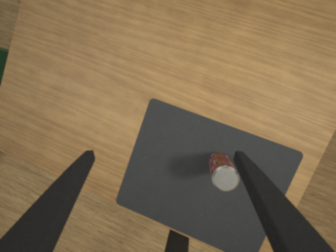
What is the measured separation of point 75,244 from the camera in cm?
149.9

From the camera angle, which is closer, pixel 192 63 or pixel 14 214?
pixel 192 63

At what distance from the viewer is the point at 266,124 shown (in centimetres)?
48.2

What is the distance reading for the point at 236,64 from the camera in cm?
48.1

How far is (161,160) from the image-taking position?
1.742 feet

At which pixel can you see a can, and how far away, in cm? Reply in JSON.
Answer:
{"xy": [223, 172], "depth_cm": 37.4}

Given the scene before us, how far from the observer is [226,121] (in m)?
0.497

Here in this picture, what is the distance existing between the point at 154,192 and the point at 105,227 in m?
1.153

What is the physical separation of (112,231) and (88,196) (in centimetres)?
31.9

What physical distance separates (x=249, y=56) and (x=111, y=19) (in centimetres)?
37.8

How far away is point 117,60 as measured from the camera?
529 millimetres

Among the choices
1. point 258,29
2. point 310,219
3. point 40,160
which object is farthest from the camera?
point 310,219

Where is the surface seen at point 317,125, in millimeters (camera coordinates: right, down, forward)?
(362, -1, 464)

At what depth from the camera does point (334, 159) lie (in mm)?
1161

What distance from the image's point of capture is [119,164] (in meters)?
0.554

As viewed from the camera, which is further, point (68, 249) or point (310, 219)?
point (68, 249)

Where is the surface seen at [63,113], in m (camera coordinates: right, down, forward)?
(-0.311, -0.036, 0.568)

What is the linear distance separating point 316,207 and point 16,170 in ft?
7.131
